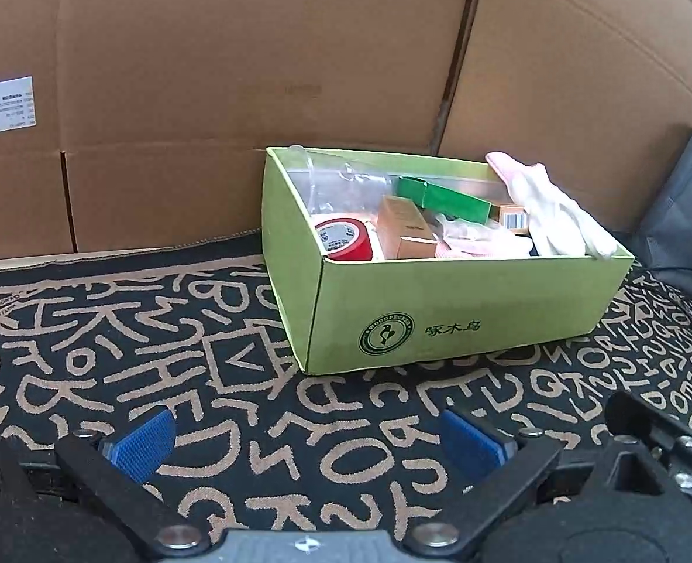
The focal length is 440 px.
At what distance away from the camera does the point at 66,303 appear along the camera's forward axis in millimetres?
267

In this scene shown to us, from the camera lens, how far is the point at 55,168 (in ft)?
0.921

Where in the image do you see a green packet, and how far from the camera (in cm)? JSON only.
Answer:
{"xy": [440, 199], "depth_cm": 33.2}

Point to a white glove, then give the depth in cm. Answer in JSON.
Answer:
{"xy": [557, 212], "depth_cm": 38.1}

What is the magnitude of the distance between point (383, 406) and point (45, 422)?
0.645 ft

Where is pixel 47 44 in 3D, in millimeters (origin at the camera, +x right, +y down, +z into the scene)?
(-208, -176, 226)

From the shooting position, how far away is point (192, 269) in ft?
1.089

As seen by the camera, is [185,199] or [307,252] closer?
[307,252]

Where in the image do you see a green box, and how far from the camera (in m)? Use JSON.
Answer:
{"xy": [459, 310], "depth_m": 0.268}

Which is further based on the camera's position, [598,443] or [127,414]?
[598,443]

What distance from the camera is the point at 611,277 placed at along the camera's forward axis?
0.315m

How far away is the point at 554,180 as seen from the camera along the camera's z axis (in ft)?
1.576

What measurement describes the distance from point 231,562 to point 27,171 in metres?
0.344

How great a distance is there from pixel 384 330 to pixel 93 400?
0.174 metres

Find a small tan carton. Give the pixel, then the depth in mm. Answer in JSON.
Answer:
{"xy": [402, 229], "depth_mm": 292}

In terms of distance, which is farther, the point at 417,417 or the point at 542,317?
the point at 542,317

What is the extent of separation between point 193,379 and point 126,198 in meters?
0.175

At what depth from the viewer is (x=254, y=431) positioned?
0.725 ft

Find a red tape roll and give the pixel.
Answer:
(342,241)

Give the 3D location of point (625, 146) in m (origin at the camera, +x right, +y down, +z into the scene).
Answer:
(0.382, -0.186, 0.486)

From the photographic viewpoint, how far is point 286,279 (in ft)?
0.951

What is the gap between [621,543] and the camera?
0.167ft

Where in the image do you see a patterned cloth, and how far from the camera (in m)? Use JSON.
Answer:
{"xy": [78, 351], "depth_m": 0.235}
